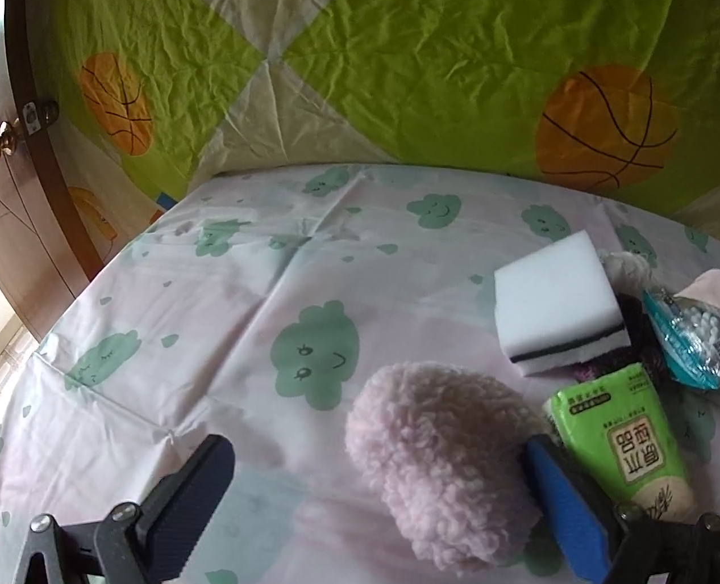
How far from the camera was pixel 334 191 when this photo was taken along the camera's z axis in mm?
325

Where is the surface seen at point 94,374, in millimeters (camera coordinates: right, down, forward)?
(-173, 46, 172)

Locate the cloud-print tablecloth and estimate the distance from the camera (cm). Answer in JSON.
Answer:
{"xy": [188, 349], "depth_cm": 18.2}

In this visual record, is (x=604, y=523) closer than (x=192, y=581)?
Yes

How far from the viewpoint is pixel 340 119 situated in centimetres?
31.0

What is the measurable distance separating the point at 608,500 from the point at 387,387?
72 mm

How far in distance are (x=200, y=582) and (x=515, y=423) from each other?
13.3cm

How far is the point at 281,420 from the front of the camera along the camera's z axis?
14.3 cm

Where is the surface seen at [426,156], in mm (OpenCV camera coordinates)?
(64, -137, 324)

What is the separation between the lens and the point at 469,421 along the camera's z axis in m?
0.097

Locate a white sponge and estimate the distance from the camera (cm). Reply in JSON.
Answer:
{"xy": [557, 303], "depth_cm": 13.2}

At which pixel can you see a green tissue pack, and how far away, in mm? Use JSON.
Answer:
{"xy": [628, 442], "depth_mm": 84}

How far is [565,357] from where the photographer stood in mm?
131

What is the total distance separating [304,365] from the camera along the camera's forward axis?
16.6 cm

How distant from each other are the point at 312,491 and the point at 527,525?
0.264ft

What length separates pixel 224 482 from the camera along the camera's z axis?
9.5 cm

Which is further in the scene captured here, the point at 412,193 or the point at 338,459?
the point at 412,193

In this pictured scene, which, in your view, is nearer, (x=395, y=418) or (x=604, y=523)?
(x=604, y=523)

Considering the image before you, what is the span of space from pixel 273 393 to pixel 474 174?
28.2 cm

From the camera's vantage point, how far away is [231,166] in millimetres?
385
